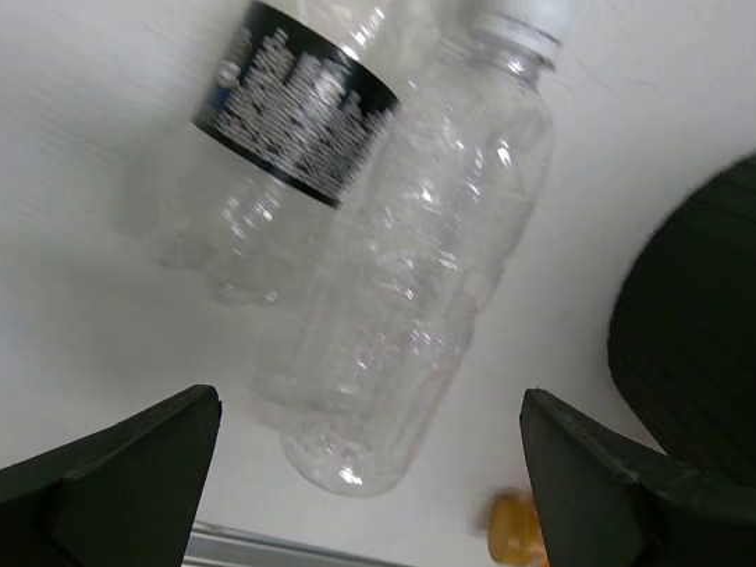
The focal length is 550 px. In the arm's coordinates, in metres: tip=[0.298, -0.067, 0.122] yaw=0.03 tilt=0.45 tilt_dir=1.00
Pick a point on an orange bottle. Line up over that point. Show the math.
Orange bottle: at (515, 541)
Going straight down, the gripper lands at: (309, 253)
Offset right in the picture ~ 0.109 m
Offset up in the picture ~ -0.185 m
Picture right, in the arm's axes = (cos(yaw), sin(yaw)) = (cos(0.03), sin(0.03)) = (1.000, 0.030)
Picture up, in the arm's axes = (-sin(yaw), cos(yaw)) = (-0.030, 1.000)
Move = offset right * picture right + offset up * picture up = 0.109 * (1.000, 0.030) + (-0.185) * (-0.030, 1.000) = (0.115, -0.182) m
New position = tip + move = (0.298, -0.067) + (0.115, -0.182) = (0.413, -0.249) m
Length of the move = sqrt(0.115**2 + (-0.182)**2) = 0.215 m
Lined up before moving (within 0.02 m)? 0.215 >= 0.02, so no
